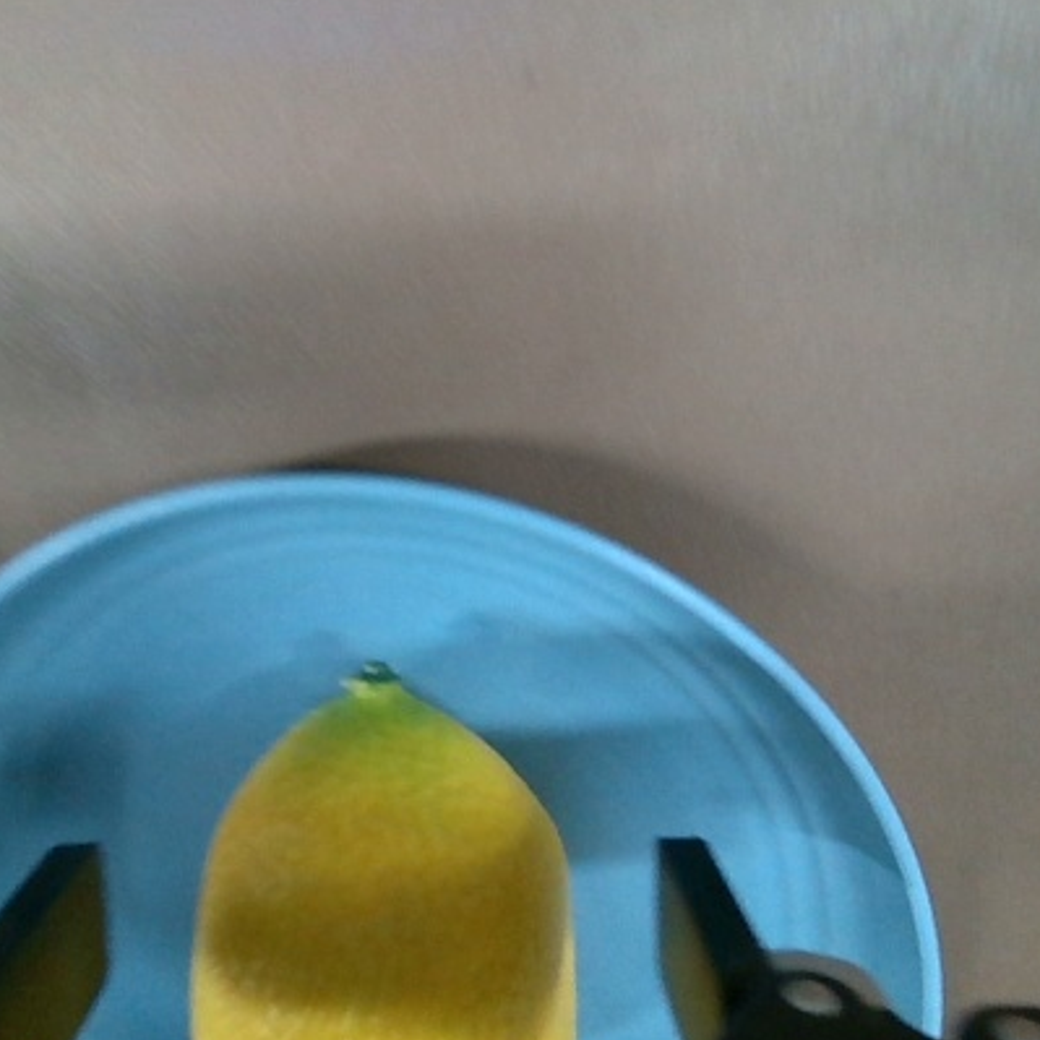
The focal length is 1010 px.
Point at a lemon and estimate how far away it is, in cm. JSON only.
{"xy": [381, 970], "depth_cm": 14.2}
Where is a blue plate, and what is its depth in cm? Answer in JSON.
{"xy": [97, 697], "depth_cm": 19.1}
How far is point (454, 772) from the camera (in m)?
0.16
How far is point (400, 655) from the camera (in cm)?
18.2
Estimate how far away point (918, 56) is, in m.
0.15
